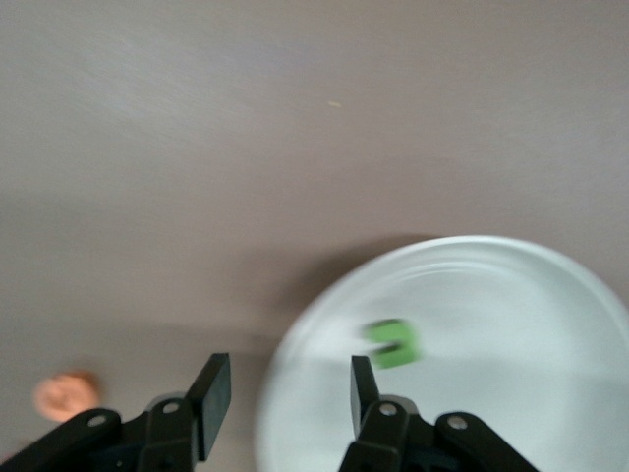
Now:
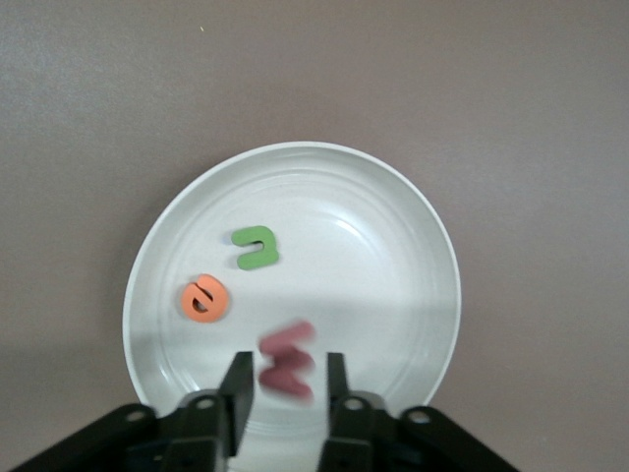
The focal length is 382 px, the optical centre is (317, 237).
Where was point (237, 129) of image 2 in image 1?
[371, 212]
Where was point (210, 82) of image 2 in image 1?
[343, 162]
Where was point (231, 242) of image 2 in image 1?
[366, 337]
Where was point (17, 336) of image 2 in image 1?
hidden
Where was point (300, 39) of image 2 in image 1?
[443, 101]
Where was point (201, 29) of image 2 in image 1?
[333, 104]
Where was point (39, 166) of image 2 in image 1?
[178, 265]
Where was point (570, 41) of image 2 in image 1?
out of view
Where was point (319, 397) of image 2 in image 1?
out of view
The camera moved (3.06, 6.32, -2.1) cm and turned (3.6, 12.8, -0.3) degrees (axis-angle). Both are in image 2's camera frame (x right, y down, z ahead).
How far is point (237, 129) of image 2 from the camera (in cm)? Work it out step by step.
In image 1: (371, 212)
Lens distortion: small
Corrected for the turn = (371, 212) rotated by (-3.6, -12.8, 0.3) degrees = (285, 236)
Shift in y = 236 - 129 = 107 px
Pixels from centre = 236 - 237 = -1 px
Depth = (focal length · move down - pixels from centre · move ahead) / shift = (382 · 6.32 - (-1) · (-2.1)) / 107 = (2414.24 - 2.1) / 107 = 2412.14 / 107 = 22.5 cm
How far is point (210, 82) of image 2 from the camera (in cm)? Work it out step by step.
In image 1: (343, 162)
Lens distortion: small
Corrected for the turn = (343, 162) rotated by (-3.6, -12.8, 0.3) degrees = (258, 186)
Shift in y = 186 - 82 = 104 px
Pixels from centre = 186 - 237 = -51 px
Depth = (focal length · move down - pixels from centre · move ahead) / shift = (382 · 6.32 - (-51) · (-2.1)) / 104 = (2414.24 - 107.1) / 104 = 2307.14 / 104 = 22.2 cm
